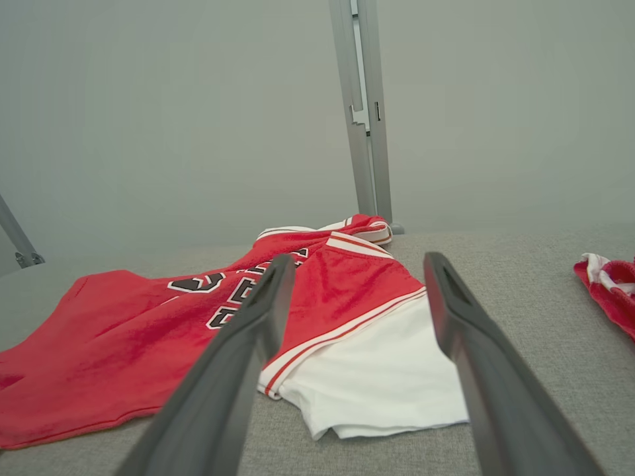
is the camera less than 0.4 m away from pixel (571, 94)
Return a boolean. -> False
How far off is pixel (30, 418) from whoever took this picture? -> 0.250 m
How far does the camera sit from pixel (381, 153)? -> 0.659 m
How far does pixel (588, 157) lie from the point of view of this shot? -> 0.571 m
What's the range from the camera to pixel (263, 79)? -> 0.634 m
